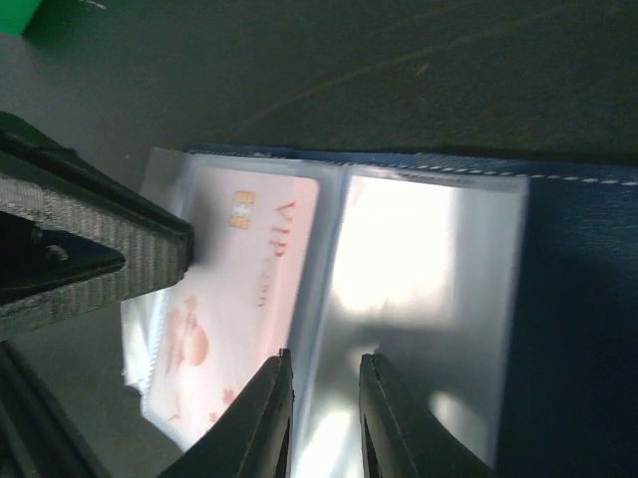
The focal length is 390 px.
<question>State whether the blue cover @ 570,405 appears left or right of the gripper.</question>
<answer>Right.</answer>
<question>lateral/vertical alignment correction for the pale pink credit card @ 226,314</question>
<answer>Left: 2.9 cm, up: 0.2 cm.</answer>
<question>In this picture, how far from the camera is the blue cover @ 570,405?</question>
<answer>About 7.7 cm.</answer>
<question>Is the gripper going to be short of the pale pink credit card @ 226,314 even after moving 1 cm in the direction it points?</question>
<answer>Yes.</answer>
